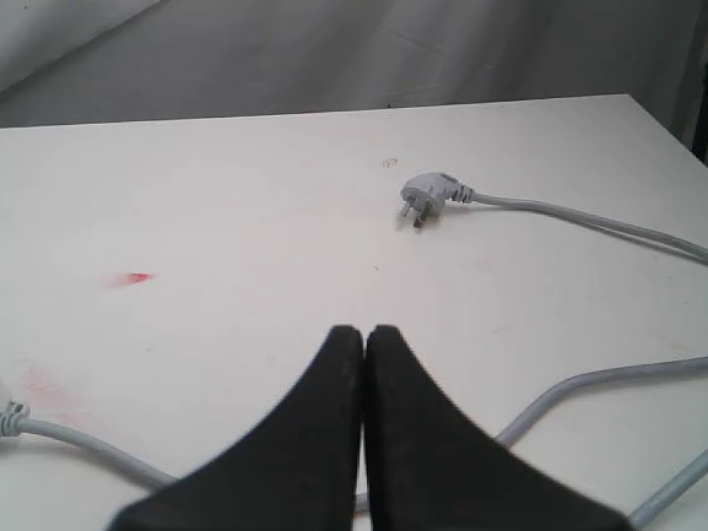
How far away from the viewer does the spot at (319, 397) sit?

8.8 centimetres

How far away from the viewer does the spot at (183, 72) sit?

90.3 centimetres

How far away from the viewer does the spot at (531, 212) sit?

48.2 centimetres

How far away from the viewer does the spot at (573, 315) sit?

38.7 centimetres

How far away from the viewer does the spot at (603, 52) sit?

93.2 centimetres

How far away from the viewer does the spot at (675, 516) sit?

28.1 centimetres

